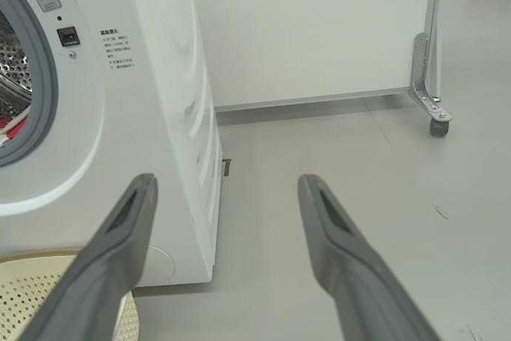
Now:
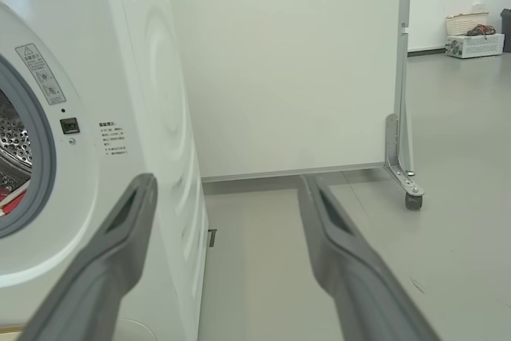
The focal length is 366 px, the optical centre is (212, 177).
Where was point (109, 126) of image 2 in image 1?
[111, 35]
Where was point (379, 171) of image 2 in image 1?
[402, 97]
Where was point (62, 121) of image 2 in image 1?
[60, 31]
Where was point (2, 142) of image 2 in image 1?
[4, 70]
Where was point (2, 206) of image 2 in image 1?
[6, 132]
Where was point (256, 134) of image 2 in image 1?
[271, 58]
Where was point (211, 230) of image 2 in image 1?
[225, 160]
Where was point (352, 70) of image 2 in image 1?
out of view
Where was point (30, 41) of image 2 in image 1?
out of view
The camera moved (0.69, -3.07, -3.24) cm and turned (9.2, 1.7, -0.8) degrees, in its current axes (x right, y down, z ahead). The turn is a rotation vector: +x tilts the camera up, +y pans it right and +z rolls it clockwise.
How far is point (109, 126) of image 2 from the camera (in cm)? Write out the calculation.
Match in image 1: (111, 35)
Lens distortion: small
Corrected for the turn = (111, 35) rotated by (-9.2, -1.7, 0.8) degrees = (106, 97)
Shift in y = 97 − 126 = -29 px
Pixels from centre = 97 − 177 = -80 px
Depth = (focal length × move down − pixels from centre × move ahead) ÷ shift = (366 × (-3.07) − (-80) × (-3.24)) ÷ (-29) = (-1123.62 − 259.2) ÷ (-29) = -1382.82 ÷ (-29) = 47.7 cm
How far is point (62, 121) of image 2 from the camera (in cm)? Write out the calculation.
Match in image 1: (60, 31)
Lens distortion: small
Corrected for the turn = (60, 31) rotated by (-9.2, -1.7, 0.8) degrees = (57, 92)
Shift in y = 92 − 121 = -29 px
Pixels from centre = 92 − 177 = -85 px
Depth = (focal length × move down − pixels from centre × move ahead) ÷ shift = (366 × (-3.07) − (-85) × (-3.24)) ÷ (-29) = (-1123.62 − 275.4) ÷ (-29) = -1399.02 ÷ (-29) = 48.2 cm
